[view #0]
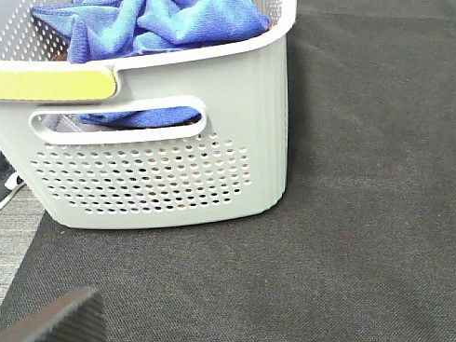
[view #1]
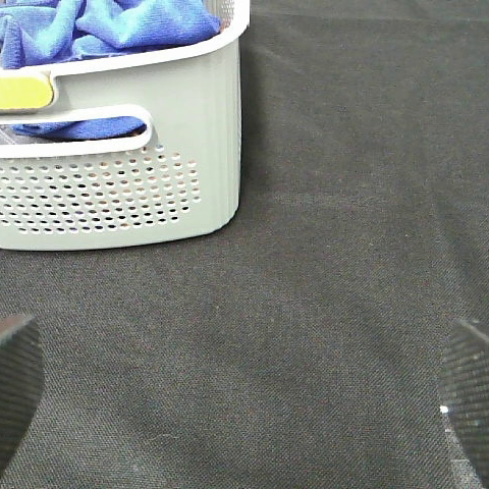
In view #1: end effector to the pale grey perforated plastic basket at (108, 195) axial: 265mm
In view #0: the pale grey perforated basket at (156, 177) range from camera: 383mm
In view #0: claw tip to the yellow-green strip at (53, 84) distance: 251mm
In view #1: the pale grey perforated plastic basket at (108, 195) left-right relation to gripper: left
